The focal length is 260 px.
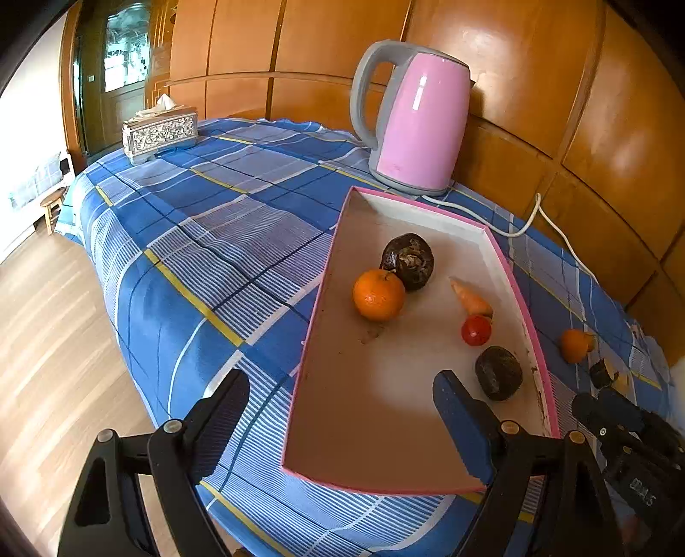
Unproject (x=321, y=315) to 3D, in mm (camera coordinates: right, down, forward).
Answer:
(-14, 13, 197)

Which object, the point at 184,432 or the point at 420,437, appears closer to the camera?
the point at 184,432

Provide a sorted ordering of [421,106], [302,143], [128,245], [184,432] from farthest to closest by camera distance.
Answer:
[302,143]
[421,106]
[128,245]
[184,432]

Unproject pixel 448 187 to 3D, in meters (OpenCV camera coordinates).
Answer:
(0.205, -0.213, 0.438)

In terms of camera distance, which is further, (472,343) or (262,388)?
(472,343)

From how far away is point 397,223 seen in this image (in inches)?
12.13

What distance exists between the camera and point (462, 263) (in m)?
0.28

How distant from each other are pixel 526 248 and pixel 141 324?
1.786 ft

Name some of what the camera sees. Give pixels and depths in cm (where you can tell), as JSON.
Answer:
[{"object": "silver tissue box", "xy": [159, 134], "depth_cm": 37.0}, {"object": "pink kettle", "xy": [413, 120], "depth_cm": 30.5}, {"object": "red tomato", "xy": [475, 330], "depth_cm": 18.8}, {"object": "pink-rimmed tray", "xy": [510, 285], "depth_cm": 23.1}, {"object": "dark round fruit", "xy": [408, 260], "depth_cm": 20.9}, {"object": "wood floor", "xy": [47, 334]}]

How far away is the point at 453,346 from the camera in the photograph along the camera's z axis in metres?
0.20

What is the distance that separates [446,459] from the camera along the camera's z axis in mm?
137

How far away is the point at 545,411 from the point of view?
142 millimetres

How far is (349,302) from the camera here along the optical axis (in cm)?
21.2

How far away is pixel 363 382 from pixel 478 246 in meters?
0.25

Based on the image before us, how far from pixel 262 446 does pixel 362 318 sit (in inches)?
4.68

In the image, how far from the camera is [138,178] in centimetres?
32.8

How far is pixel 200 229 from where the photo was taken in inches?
9.80

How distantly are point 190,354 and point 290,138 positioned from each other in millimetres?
532
